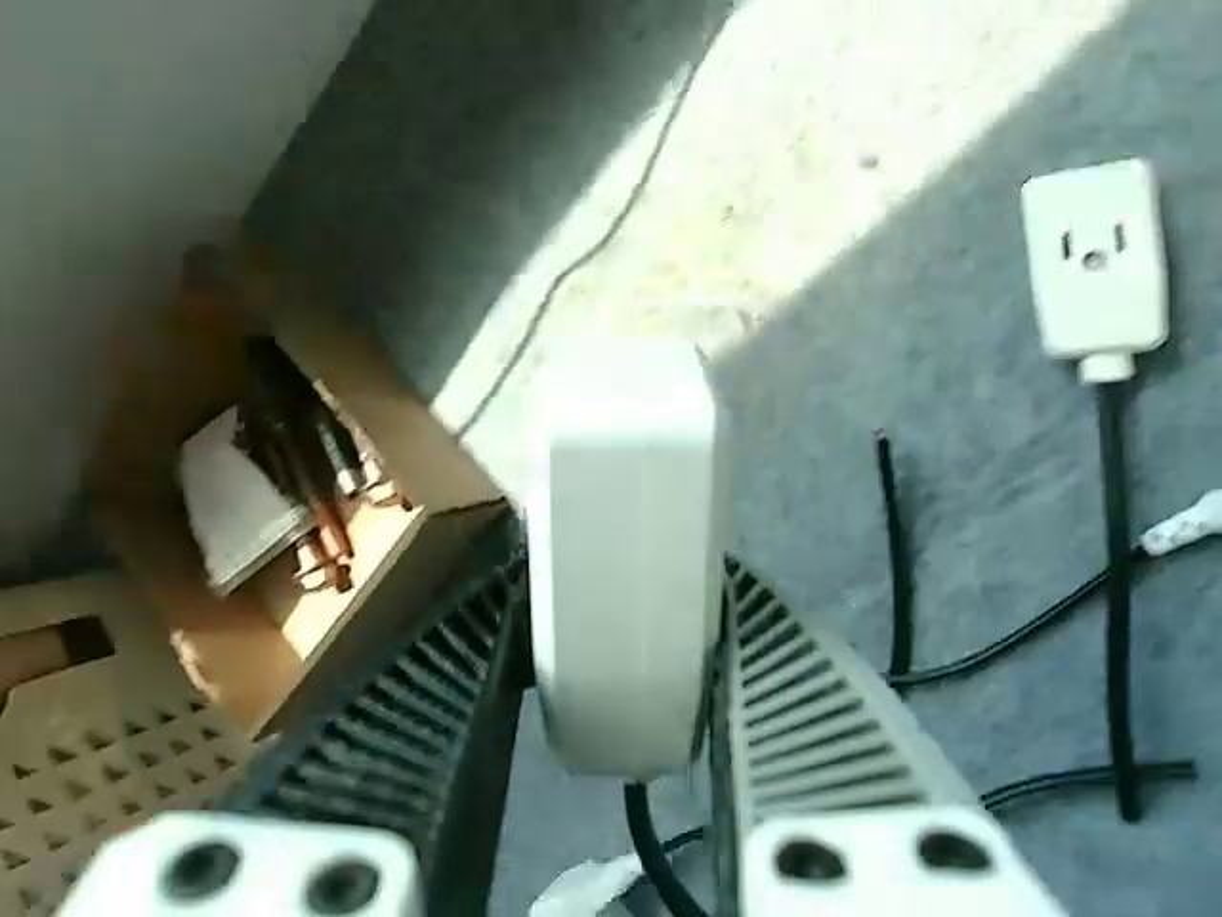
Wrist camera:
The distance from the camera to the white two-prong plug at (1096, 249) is 22.1 cm.
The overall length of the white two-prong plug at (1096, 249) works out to 5.5 cm.
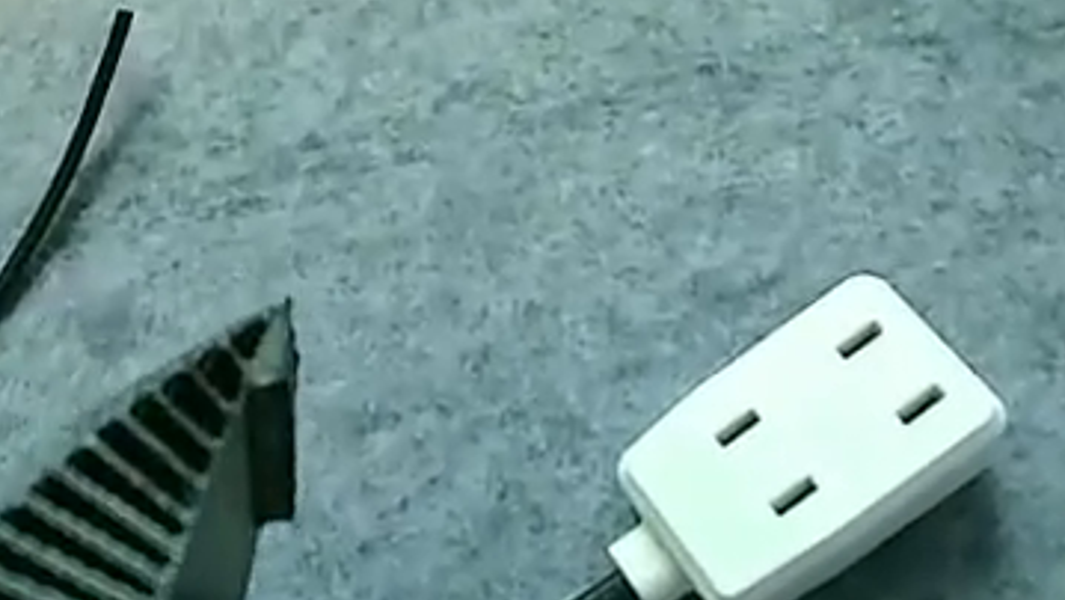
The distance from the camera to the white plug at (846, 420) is 19.3 cm.
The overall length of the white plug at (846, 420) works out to 5.8 cm.
